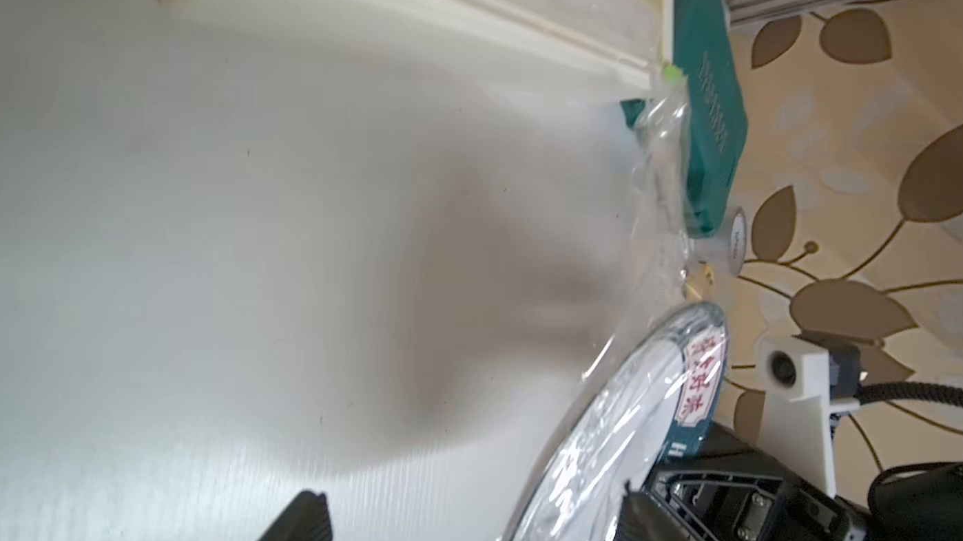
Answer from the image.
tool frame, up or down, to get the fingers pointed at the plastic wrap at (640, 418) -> down
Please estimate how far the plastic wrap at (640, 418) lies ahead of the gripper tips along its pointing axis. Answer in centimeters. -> around 10.1 cm
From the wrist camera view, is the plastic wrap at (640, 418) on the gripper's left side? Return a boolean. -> false
